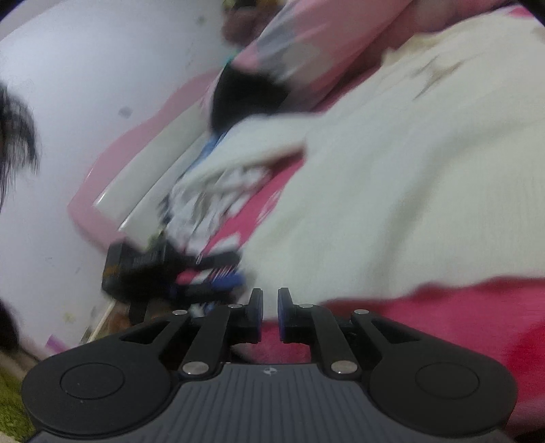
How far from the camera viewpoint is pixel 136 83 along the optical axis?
1221mm

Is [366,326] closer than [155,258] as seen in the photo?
Yes

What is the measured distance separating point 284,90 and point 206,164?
29.1 centimetres

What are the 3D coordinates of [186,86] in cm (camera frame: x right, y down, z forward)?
(-55.1, -95.8, 138.3)

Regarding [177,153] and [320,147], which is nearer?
[320,147]

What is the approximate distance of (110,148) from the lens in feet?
3.579

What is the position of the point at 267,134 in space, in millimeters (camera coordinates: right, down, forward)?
(-9, -218, 526)

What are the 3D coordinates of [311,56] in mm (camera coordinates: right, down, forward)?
(99, -435, 508)

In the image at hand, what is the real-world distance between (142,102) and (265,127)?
1.154m

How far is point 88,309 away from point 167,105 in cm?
120.8

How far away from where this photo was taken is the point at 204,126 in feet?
4.502

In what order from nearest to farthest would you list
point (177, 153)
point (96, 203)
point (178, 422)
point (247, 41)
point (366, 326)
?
point (178, 422) → point (366, 326) → point (247, 41) → point (96, 203) → point (177, 153)

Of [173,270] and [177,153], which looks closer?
[173,270]

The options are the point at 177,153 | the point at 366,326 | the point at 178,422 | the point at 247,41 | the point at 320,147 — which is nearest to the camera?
the point at 178,422

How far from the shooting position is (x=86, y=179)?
0.999 meters

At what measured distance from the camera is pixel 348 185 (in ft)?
0.817

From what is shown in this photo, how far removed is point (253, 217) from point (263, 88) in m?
0.427

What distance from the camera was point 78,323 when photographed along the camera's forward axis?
90.3 centimetres

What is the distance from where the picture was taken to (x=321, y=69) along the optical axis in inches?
21.24

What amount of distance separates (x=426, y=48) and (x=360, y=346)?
0.560 meters

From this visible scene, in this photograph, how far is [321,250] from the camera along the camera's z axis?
0.213 m

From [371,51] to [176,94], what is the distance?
1.262m

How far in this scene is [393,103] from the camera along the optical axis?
0.986ft
